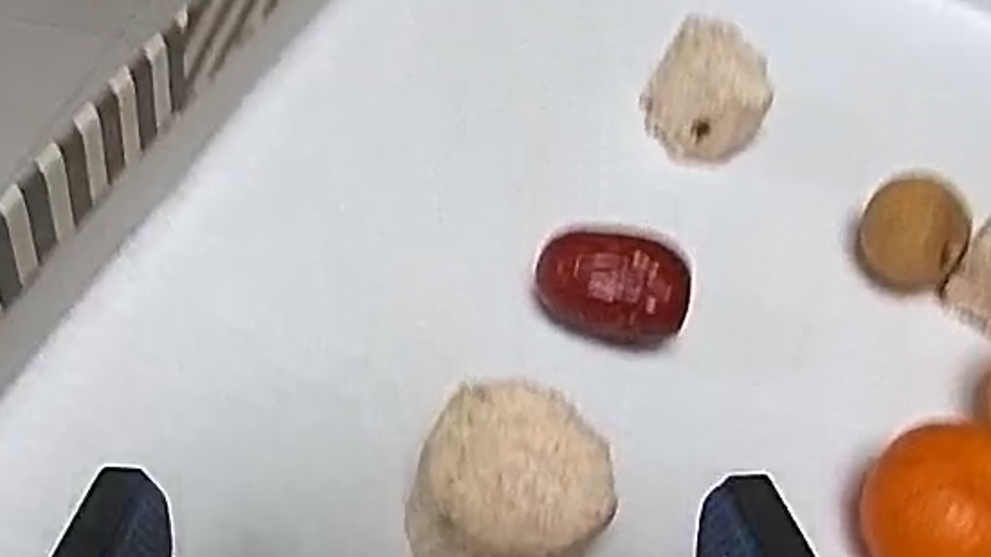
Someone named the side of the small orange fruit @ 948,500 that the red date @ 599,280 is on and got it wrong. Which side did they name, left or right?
right
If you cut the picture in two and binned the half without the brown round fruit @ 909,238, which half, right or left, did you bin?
left
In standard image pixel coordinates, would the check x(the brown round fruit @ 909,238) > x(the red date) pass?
yes
